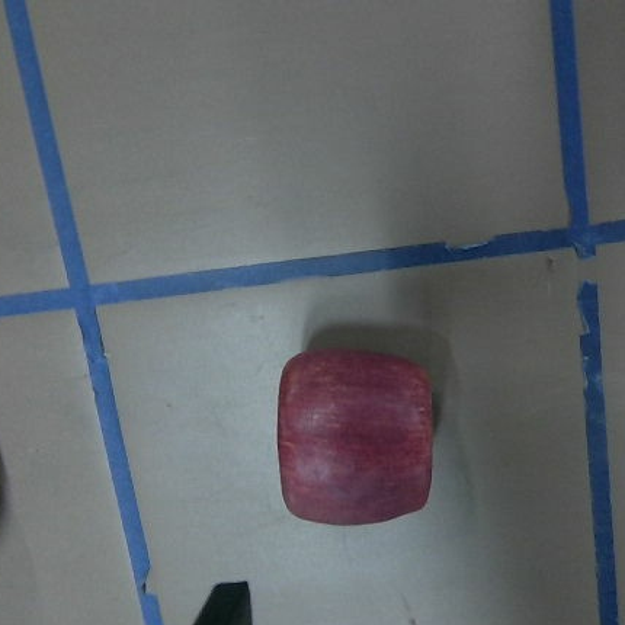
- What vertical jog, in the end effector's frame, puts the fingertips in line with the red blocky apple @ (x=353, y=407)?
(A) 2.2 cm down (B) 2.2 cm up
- (B) 2.2 cm up
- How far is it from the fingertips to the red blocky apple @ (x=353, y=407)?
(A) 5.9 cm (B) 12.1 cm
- (B) 12.1 cm
